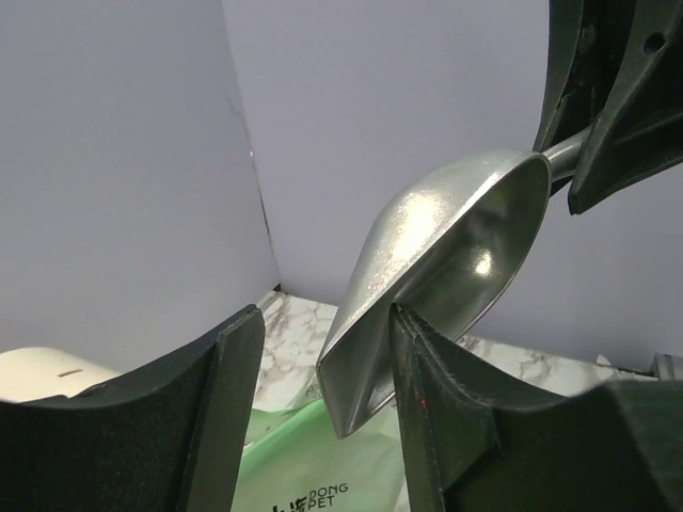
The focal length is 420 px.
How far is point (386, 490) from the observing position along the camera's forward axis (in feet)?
1.076

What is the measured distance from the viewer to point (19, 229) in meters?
0.503

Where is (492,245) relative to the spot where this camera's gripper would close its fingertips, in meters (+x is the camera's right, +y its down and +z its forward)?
(0.077, -0.026, 0.048)

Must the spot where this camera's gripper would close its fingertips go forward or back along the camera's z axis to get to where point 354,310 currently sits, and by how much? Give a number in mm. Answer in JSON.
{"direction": "back", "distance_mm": 20}

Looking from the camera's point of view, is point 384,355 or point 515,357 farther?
point 515,357

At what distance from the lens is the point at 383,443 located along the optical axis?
0.327m

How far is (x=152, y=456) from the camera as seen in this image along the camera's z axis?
0.202 ft

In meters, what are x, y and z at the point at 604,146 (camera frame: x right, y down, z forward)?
(0.123, -0.054, 0.196)

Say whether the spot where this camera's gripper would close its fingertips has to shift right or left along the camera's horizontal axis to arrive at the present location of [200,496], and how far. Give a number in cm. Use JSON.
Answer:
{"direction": "left", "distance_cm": 2.1}

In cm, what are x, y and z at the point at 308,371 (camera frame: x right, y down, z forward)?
(-6.3, 19.1, 72.6)

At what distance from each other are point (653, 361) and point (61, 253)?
2.961ft

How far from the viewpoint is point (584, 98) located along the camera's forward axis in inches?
9.02

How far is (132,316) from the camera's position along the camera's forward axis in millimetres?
659

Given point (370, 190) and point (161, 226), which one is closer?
point (161, 226)

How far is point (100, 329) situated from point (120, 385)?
630mm

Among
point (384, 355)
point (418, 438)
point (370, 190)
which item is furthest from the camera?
point (370, 190)

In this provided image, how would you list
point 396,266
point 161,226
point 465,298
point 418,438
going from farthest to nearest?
1. point 161,226
2. point 465,298
3. point 396,266
4. point 418,438

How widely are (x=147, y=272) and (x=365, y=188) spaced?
1.309 ft

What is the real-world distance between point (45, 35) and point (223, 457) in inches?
23.94

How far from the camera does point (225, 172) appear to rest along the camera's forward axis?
0.792m

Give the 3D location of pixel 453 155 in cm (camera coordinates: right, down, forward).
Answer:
(17.1, -16.9, 66.5)

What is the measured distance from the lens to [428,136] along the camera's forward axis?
2.193 ft

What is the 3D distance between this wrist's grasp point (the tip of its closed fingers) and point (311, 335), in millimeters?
675

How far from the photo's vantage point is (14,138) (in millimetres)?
484

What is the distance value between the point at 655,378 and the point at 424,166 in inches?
19.51

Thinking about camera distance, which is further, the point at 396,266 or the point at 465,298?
the point at 465,298

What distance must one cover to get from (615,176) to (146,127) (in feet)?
2.073
